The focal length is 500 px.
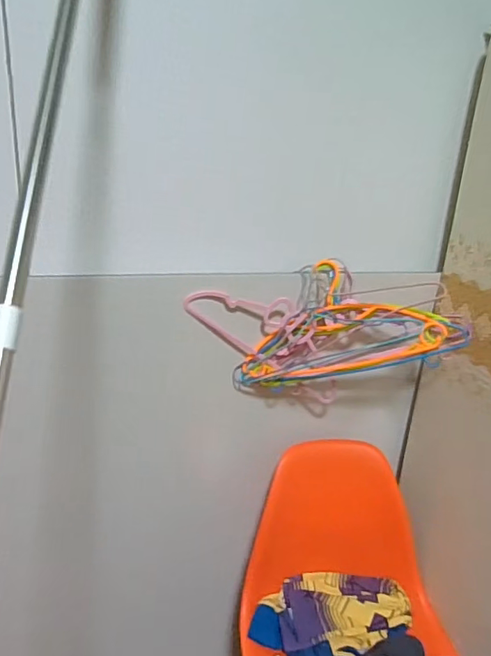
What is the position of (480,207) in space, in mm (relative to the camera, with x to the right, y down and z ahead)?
(463, -234, 1031)

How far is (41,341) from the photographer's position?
4.218ft

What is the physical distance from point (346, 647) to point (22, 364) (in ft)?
3.264

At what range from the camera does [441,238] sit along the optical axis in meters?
1.141

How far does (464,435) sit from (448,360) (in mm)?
161

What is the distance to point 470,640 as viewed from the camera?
1.030 metres

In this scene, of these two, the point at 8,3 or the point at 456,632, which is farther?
the point at 456,632

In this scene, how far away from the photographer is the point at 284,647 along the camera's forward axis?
3.370 ft

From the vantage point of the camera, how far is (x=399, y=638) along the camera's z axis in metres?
1.040

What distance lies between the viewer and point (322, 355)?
1084 millimetres

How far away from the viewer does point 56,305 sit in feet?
4.137

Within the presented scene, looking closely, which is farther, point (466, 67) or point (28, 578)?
point (28, 578)

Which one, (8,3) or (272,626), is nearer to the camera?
(8,3)

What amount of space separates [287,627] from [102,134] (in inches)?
42.07

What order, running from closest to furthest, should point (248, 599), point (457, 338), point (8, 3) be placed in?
point (8, 3) < point (457, 338) < point (248, 599)

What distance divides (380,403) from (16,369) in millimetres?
952

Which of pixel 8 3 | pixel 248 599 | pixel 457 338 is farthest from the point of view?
pixel 248 599

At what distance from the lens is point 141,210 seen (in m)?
1.061

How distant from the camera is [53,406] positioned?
1.364 metres

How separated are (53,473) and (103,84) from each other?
40.12 inches

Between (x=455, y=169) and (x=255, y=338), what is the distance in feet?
1.822

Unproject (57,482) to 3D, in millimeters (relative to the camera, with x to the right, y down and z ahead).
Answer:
(-541, 446, 1404)

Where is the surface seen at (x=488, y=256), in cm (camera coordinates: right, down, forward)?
(46.3, -13.3, 99.2)
